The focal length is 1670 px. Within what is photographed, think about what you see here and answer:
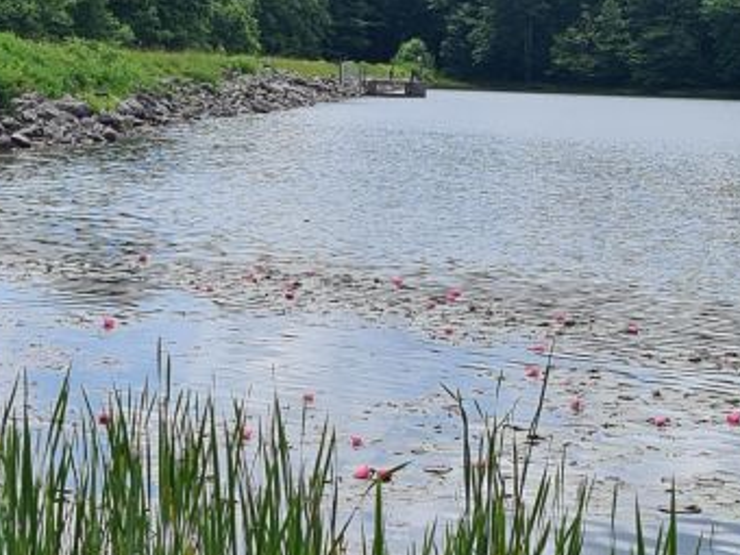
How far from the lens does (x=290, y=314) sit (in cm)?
1564

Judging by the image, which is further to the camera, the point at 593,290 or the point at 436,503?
the point at 593,290

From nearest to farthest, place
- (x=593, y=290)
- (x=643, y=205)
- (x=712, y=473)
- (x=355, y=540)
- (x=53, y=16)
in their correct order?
(x=355, y=540) → (x=712, y=473) → (x=593, y=290) → (x=643, y=205) → (x=53, y=16)

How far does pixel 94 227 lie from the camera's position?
22555mm

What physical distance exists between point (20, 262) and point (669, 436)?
989cm

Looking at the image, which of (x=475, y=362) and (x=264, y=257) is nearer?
(x=475, y=362)

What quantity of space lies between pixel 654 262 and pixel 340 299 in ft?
18.7

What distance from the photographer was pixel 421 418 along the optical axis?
11243 mm

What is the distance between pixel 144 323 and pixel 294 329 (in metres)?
1.36

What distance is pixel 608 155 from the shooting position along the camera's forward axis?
43.8 m

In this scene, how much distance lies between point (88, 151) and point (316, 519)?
34.8 metres

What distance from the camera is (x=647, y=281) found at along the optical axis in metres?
19.1

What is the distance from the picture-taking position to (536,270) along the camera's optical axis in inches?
778

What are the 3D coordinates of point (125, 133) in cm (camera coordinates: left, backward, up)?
(683, -4630, 401)

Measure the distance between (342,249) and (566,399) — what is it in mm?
9835

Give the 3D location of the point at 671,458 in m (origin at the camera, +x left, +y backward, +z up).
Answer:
(-1.83, -10.23, -1.10)

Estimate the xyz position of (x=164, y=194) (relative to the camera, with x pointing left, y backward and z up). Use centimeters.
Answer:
(347, -2802, 140)

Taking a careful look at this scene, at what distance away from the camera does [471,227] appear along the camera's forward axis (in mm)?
24872

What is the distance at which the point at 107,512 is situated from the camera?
566 cm

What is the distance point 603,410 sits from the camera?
1166 cm

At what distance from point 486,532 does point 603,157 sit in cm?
3836

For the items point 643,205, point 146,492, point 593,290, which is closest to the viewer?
point 146,492

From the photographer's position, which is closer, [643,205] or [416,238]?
[416,238]
